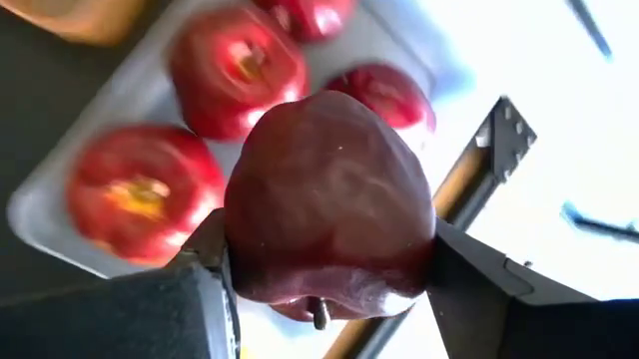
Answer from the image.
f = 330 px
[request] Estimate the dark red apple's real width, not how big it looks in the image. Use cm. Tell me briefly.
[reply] Probably around 5.5cm.
